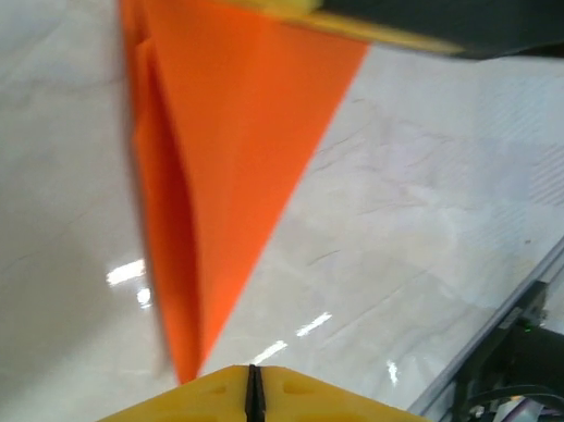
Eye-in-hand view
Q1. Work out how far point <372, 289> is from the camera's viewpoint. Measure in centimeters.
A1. Around 19.8 centimeters

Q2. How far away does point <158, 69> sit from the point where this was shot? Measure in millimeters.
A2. Around 97 millimeters

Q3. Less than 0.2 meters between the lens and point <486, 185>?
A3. No

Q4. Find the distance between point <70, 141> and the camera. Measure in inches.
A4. Around 3.4 inches

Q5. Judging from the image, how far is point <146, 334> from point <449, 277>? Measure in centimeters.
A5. Around 20.9 centimeters

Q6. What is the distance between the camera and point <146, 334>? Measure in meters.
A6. Around 0.111 meters

